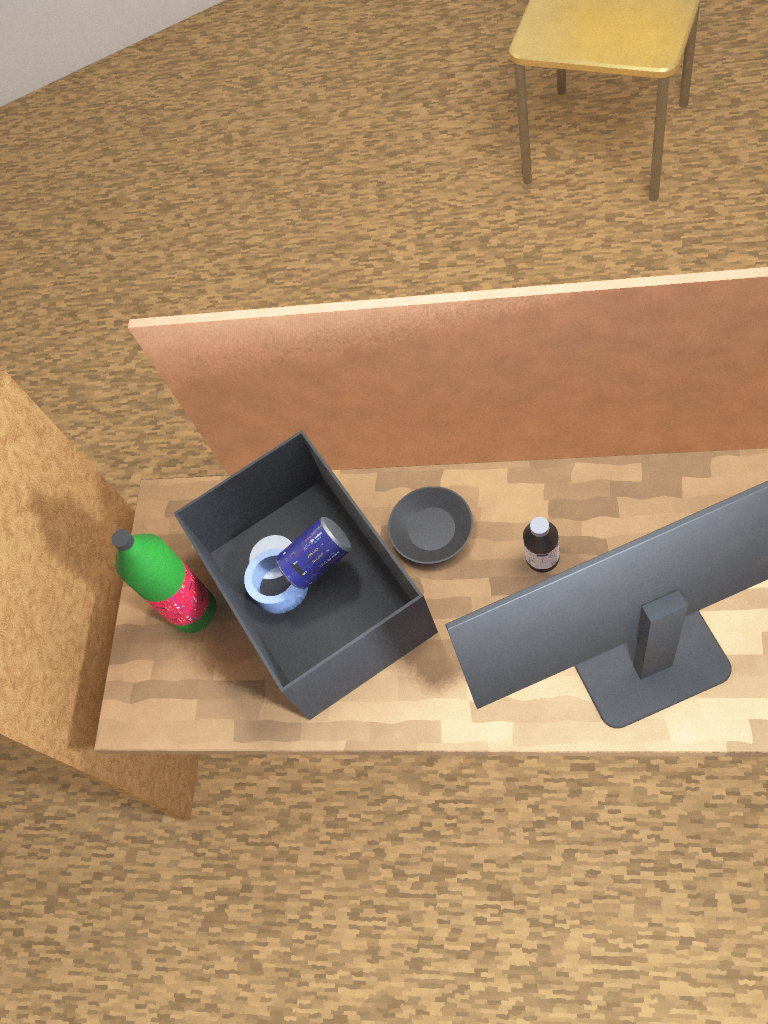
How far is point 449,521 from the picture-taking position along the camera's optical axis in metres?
1.736

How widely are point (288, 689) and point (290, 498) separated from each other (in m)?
0.440

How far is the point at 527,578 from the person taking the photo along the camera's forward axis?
5.467ft

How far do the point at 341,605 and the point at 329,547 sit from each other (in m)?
0.148

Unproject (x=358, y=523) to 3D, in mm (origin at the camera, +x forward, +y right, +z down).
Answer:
(1723, -45, 20)

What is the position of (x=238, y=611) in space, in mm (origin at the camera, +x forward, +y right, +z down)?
(1583, -236, 161)

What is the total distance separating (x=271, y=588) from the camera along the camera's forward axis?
174.3 centimetres

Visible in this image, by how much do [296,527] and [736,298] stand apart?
889 mm

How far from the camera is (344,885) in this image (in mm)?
2161

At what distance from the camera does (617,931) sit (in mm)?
2022

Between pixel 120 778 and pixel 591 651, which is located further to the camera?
pixel 120 778

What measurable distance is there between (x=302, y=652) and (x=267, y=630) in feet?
0.257

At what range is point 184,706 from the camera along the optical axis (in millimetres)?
1677

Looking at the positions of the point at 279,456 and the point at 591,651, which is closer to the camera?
the point at 591,651

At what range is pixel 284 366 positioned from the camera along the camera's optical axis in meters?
1.995

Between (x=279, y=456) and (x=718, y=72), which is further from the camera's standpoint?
(x=718, y=72)

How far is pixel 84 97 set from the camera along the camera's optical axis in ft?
11.544
